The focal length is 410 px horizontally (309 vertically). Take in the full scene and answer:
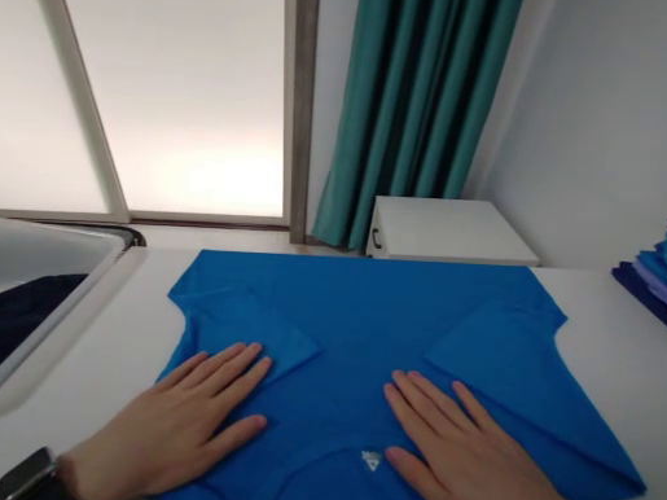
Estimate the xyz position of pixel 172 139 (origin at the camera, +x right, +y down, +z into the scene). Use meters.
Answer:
(-0.665, -0.604, 1.584)

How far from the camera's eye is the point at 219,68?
1.30 meters

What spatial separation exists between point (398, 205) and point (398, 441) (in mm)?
1076

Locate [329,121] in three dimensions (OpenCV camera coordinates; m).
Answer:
(-0.013, -0.574, 1.282)

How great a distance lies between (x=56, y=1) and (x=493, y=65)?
1.41m

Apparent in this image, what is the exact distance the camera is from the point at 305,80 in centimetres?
122.9

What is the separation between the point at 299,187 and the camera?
5.387 ft

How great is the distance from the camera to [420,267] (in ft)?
2.10

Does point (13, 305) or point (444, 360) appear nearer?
point (444, 360)

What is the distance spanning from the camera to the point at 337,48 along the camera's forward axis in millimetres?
1079

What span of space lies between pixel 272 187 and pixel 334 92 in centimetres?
74.0

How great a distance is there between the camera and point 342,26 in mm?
1008

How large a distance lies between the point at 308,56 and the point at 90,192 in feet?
4.47

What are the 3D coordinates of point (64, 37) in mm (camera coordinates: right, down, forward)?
(-934, -974, 1233)

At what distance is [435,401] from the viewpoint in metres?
0.43

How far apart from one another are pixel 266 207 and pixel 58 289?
138.1 cm

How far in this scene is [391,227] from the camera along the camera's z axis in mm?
1280

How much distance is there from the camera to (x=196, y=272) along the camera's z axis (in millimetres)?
593

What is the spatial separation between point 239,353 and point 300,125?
1176mm
